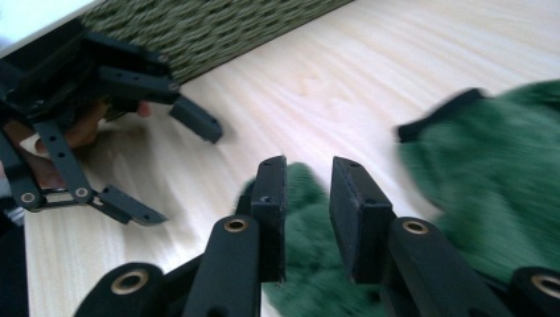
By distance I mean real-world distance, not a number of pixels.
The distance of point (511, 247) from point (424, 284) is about 9.5 cm.
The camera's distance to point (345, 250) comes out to 8.6 cm.
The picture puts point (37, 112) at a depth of 16.6 cm.
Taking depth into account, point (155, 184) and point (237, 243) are 17.8 cm apart.
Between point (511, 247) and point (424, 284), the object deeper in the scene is point (511, 247).
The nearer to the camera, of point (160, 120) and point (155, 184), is point (155, 184).
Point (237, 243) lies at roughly 6.3 cm from the camera.
